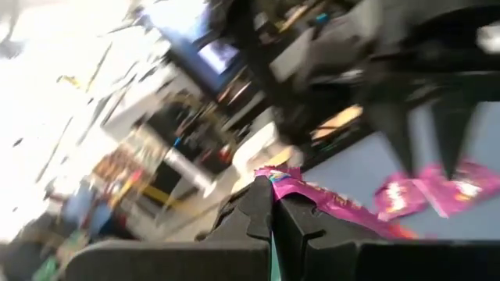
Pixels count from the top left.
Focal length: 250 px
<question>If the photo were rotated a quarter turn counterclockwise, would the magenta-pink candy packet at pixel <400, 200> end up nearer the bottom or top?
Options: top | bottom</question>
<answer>top</answer>
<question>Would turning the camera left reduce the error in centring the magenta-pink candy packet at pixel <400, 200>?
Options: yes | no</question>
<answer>no</answer>
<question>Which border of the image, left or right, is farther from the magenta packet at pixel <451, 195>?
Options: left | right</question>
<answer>left</answer>
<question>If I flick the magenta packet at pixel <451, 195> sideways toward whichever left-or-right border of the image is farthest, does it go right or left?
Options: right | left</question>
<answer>left</answer>
